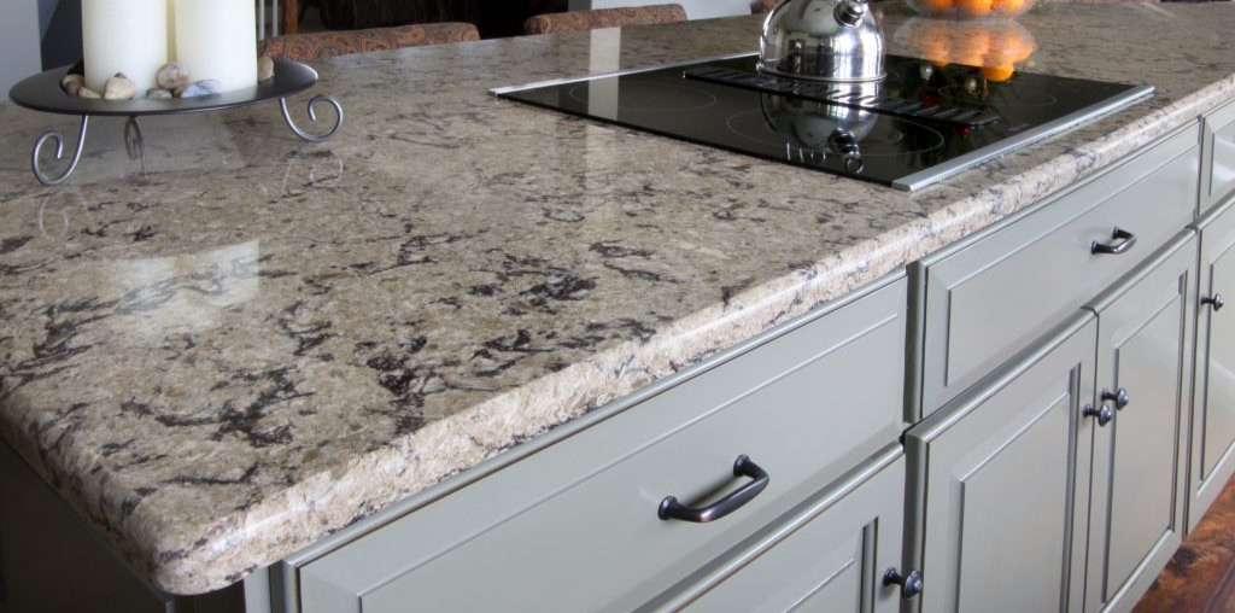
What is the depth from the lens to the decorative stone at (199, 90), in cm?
103.0
